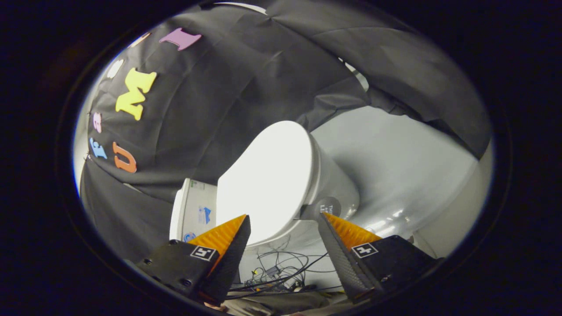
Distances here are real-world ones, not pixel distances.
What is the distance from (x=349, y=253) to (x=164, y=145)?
1.216 metres

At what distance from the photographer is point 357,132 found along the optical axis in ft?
2.172

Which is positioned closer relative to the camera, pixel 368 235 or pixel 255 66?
pixel 368 235

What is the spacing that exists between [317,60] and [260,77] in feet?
1.174

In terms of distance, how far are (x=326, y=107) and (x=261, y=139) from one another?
697 millimetres

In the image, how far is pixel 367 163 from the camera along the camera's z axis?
542 millimetres

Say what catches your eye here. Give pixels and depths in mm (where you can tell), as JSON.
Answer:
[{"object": "bowl", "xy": [333, 179]}, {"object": "dark round sticker", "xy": [326, 206]}, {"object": "black cloth wall", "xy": [210, 100], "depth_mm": 722}, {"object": "cistern", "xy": [192, 210], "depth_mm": 425}, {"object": "toilet lid", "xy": [268, 179]}]

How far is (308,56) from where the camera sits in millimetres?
533

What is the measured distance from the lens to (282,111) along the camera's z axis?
0.935 m

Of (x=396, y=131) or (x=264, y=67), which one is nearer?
(x=396, y=131)

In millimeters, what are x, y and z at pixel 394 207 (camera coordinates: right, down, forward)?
(387, 195, 358)

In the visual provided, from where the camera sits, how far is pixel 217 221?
0.432 meters

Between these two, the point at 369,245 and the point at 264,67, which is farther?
the point at 264,67

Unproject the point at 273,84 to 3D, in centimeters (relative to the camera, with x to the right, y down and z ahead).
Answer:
(-6.9, -52.9, 75.3)

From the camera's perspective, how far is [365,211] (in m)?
0.440

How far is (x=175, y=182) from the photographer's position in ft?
3.419

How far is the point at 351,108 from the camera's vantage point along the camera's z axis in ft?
2.562

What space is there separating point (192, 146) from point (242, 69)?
719 mm
